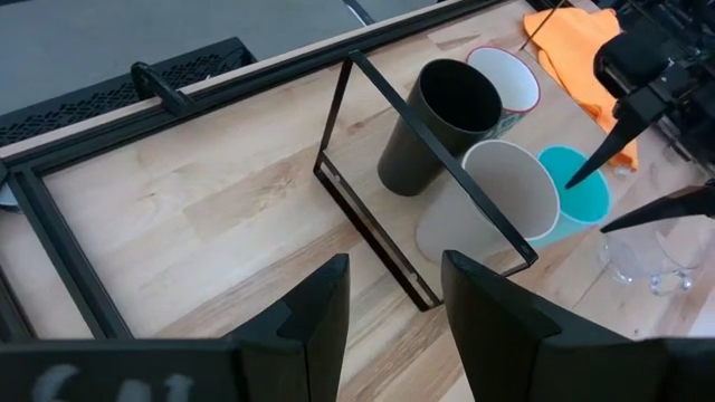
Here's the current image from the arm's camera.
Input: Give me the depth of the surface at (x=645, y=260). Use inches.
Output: It's about 20.1 inches away.
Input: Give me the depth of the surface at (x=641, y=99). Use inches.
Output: It's about 10.4 inches away.
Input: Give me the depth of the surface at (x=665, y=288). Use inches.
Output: It's about 19.7 inches away.
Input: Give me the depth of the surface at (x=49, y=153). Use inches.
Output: It's about 13.5 inches away.
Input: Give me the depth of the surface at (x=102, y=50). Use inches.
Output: It's about 53.5 inches away.
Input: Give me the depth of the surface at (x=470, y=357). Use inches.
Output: It's about 3.3 inches away.
